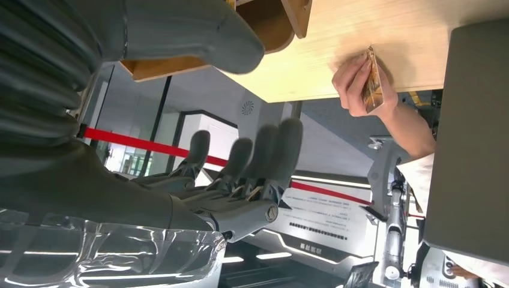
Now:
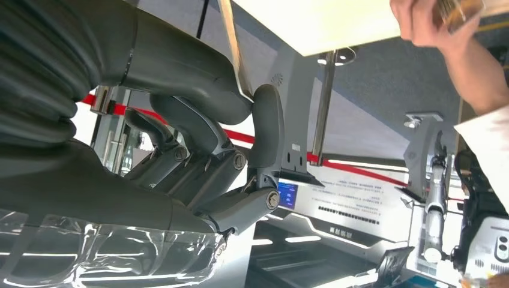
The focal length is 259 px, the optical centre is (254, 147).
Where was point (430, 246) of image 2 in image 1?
[390, 265]
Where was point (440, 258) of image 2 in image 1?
[398, 275]
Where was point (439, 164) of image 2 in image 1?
[398, 188]
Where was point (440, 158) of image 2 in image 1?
[398, 182]
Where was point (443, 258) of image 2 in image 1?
[401, 276]
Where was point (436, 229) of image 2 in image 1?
[395, 248]
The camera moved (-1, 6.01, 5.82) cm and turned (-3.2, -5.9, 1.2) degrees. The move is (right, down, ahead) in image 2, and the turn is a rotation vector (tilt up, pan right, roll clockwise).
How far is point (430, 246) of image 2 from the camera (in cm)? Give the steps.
Match in image 1: (390, 265)
Lens distortion: small
Corrected for the turn = (390, 265) rotated by (3.2, 5.9, -1.2) degrees = (425, 251)
Disparity in x = 425 - 430 = -5 px, too small to triangulate
Estimated depth ≈ 176.2 cm
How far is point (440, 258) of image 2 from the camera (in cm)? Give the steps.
Match in image 1: (398, 275)
Lens distortion: small
Corrected for the turn = (398, 275) rotated by (3.2, 5.9, -1.2) degrees = (433, 262)
Disparity in x = 433 - 440 = -7 px, too small to triangulate
Estimated depth ≈ 172.0 cm
